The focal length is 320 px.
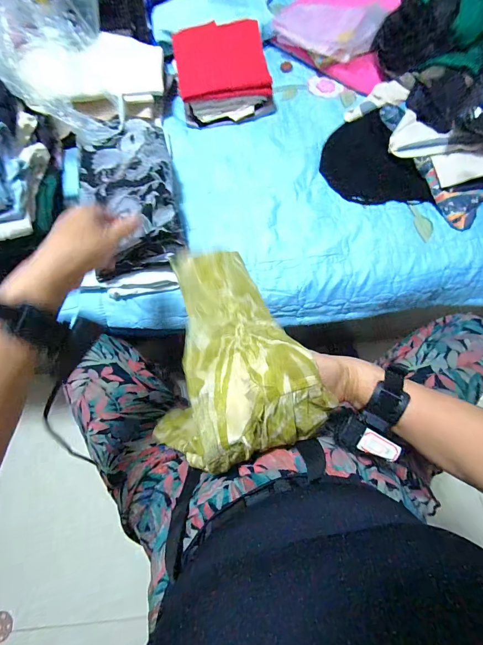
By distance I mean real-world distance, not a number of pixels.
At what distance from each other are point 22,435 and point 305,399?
1.203ft

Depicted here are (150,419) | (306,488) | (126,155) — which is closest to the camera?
(306,488)

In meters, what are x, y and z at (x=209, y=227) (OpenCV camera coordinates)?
(-0.062, -0.187, 0.623)

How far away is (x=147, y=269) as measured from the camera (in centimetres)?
56.1

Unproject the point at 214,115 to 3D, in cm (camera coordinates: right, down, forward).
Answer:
(-5.9, -45.6, 70.0)

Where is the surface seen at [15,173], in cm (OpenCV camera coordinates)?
(-34.3, -22.5, 48.1)

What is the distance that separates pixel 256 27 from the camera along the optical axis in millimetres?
684

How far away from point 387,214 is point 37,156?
2.069 feet

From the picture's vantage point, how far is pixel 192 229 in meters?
0.619

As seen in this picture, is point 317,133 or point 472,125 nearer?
point 472,125

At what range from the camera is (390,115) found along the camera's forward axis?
0.634 metres

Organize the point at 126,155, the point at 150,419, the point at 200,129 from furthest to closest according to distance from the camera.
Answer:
the point at 200,129, the point at 126,155, the point at 150,419

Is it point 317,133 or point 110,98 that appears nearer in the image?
point 110,98

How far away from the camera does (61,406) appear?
20.13 inches

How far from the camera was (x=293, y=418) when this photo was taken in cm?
33.1

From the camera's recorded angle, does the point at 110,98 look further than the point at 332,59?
No

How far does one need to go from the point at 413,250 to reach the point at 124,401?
57.7 cm

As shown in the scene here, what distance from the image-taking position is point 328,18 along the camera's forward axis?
0.742 m

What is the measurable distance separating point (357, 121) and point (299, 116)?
0.418ft

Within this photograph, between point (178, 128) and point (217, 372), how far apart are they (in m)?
0.616

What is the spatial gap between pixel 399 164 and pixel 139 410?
65.5 cm

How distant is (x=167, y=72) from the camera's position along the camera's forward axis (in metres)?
0.724

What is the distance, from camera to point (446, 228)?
23.43 inches
